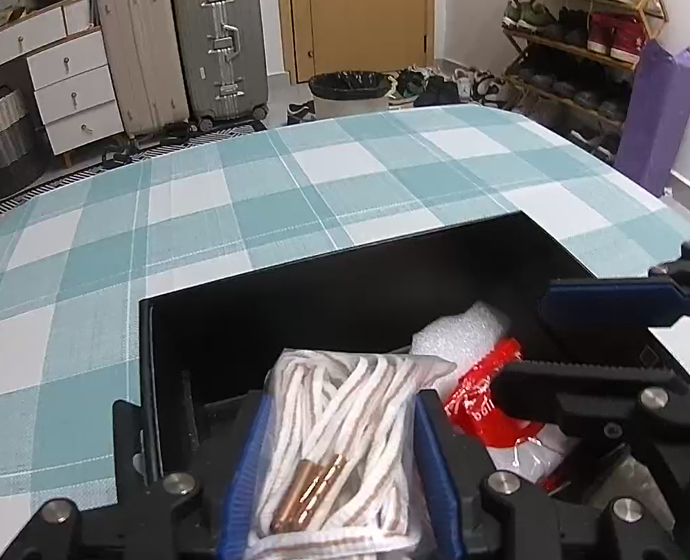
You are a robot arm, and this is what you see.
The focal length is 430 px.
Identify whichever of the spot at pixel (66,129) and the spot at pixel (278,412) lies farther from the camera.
spot at pixel (66,129)
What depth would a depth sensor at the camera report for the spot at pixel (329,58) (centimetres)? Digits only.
217.6
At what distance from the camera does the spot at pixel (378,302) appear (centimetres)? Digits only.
19.1
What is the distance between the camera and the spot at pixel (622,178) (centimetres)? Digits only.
38.6
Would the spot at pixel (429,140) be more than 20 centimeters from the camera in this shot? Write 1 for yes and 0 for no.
1
